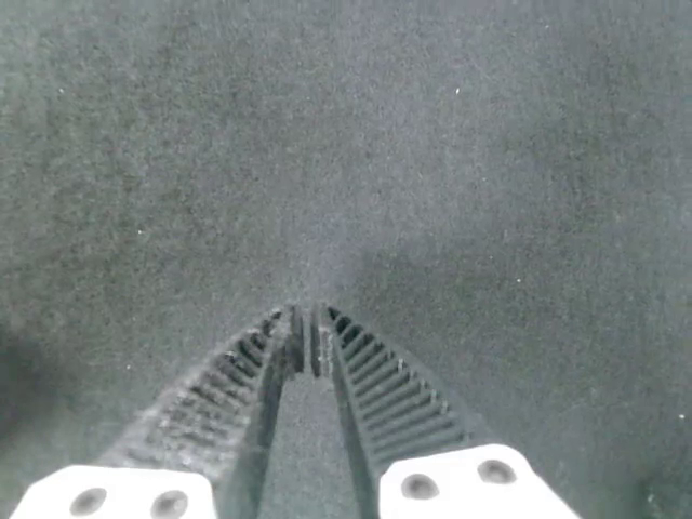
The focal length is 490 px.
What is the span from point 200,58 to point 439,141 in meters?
0.095

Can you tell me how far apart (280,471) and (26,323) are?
10.2 centimetres

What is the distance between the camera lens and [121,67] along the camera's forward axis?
0.597 feet

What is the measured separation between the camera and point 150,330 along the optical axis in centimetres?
17.3

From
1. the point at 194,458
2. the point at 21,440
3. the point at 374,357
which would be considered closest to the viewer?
the point at 194,458

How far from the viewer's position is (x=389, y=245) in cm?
18.0

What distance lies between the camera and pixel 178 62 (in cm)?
18.3

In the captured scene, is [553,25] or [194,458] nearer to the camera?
[194,458]

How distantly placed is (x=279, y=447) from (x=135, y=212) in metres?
0.097

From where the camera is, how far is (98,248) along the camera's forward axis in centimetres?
17.7

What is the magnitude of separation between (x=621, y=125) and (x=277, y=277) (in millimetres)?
140

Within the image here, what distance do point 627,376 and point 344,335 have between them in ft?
0.392

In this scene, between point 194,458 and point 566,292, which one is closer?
point 194,458

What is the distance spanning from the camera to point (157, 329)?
0.173 m

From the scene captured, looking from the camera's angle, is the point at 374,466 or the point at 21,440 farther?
the point at 21,440

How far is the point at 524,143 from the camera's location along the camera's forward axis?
187 millimetres

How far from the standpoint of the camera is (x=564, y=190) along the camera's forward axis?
0.597 feet

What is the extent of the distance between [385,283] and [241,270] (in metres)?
0.052

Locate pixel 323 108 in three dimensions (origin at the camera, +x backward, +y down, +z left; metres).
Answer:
(-0.187, -0.055, 0.006)

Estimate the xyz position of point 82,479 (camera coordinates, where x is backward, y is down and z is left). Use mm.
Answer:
(-73, 34, 38)

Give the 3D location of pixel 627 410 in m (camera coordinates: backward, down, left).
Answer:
(-0.175, 0.056, -0.102)

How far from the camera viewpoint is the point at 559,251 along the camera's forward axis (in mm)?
180

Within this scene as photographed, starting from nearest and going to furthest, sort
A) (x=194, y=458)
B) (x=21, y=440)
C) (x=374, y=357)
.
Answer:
1. (x=194, y=458)
2. (x=374, y=357)
3. (x=21, y=440)
